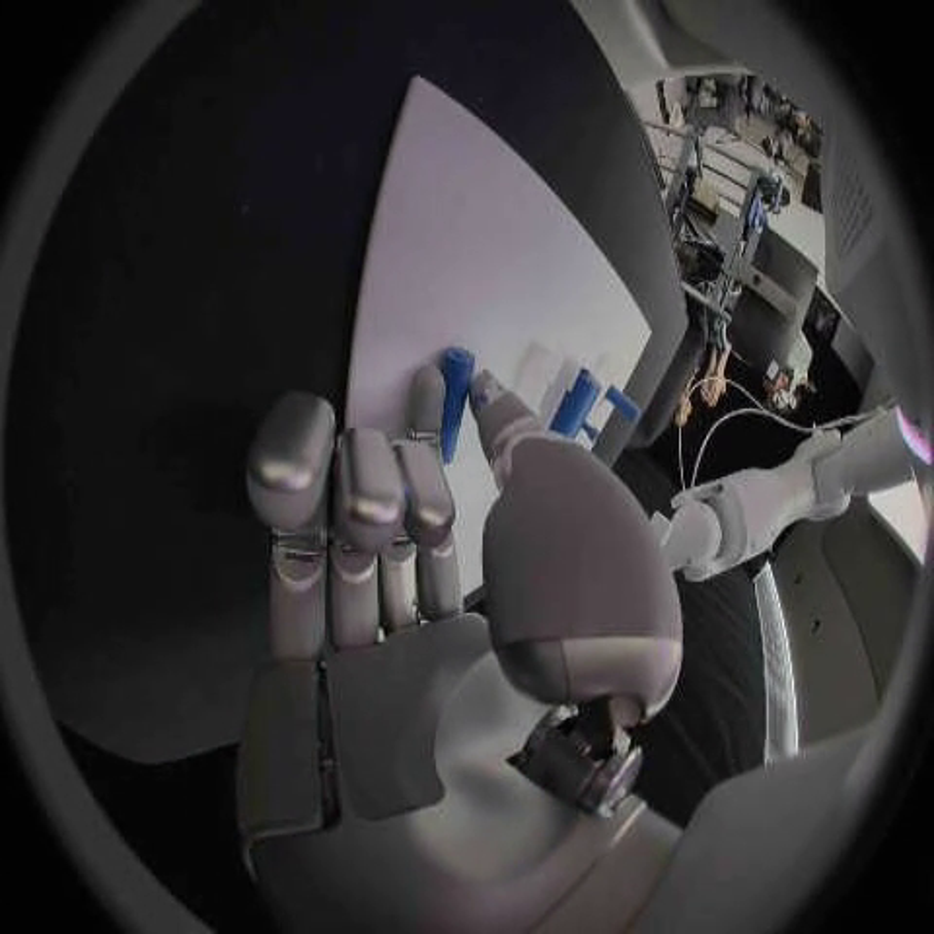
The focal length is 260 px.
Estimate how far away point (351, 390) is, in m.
0.100
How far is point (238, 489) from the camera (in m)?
0.093
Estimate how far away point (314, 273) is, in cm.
7.1
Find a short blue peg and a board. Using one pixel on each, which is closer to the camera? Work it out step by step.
Short blue peg: pixel (452, 403), depth ≈ 13.0 cm
Board: pixel (450, 234), depth ≈ 8.7 cm
Compare the depths: 8.7 < 13.0
Closer to the camera: board
